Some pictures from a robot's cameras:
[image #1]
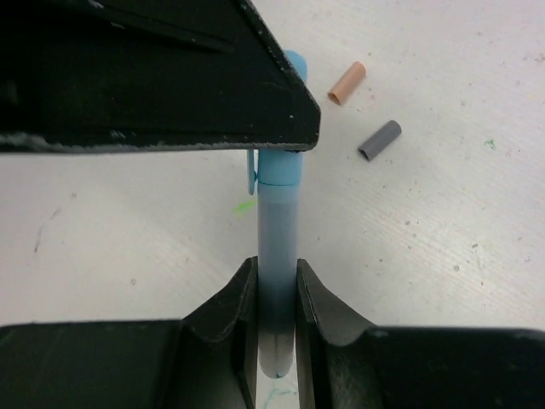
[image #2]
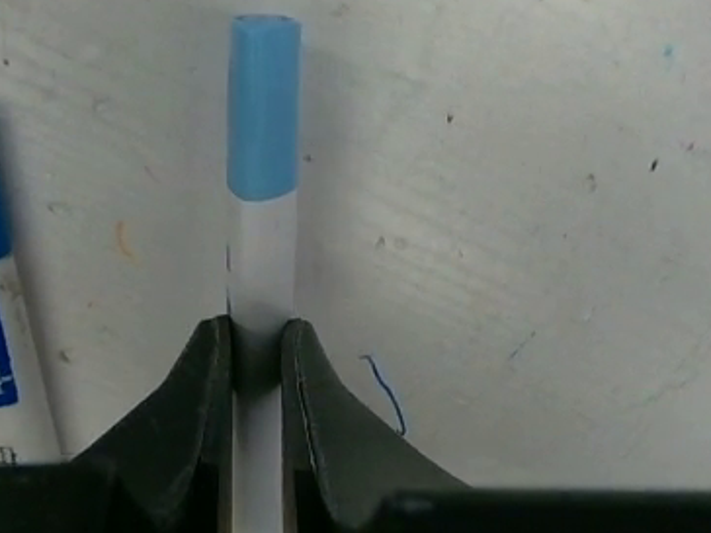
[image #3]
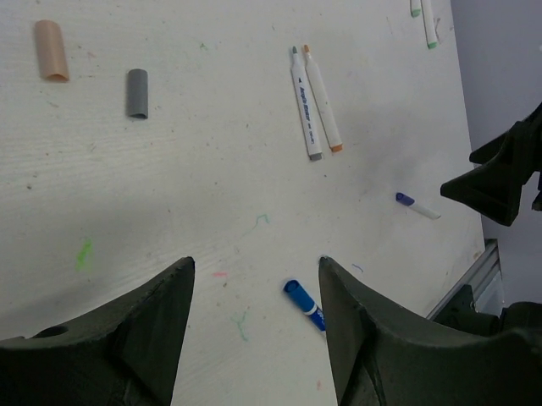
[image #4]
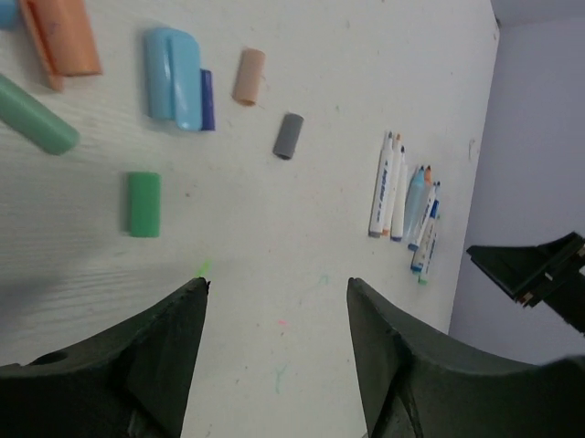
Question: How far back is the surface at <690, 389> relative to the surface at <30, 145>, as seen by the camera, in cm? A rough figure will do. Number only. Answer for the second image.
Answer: 4

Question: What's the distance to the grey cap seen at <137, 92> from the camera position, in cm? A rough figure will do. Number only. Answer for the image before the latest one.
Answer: 21

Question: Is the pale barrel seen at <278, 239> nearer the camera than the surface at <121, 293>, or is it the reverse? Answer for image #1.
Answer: pale barrel seen at <278, 239>

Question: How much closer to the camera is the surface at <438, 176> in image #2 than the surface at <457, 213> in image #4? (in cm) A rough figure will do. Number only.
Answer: 51

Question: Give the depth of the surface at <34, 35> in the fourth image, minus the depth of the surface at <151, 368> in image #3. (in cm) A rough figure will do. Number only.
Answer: 3

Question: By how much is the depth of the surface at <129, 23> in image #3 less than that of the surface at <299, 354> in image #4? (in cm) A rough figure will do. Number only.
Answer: 9

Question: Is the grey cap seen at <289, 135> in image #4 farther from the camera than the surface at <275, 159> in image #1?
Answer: yes

